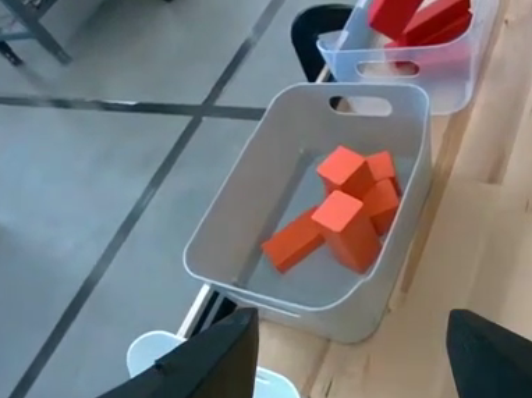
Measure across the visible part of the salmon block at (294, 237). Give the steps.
True size ≈ 3.3 cm
Edge pixels: (285, 225), (308, 255)
Size in the image = √((308 - 285)² + (255 - 225)²) = 38 px
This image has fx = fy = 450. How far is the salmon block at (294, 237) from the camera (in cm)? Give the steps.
Depth = focal length · true size / size in the image = 450 · 3.3 / 38 = 39.1 cm
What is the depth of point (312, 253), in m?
0.384
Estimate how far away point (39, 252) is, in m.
1.897
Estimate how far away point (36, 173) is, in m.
2.245
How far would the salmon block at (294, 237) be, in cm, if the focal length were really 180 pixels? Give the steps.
Depth = focal length · true size / size in the image = 180 · 3.3 / 38 = 15.6 cm
